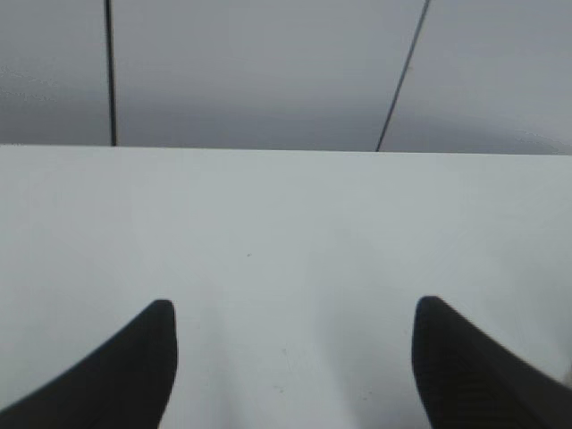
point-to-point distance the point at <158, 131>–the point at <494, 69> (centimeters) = 44.0
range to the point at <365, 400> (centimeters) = 26.8
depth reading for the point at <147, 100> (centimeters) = 49.4
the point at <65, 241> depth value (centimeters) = 30.4
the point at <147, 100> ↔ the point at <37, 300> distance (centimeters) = 28.5
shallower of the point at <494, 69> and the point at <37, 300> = point at <37, 300>
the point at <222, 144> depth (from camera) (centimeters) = 56.0
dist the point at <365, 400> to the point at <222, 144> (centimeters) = 37.4
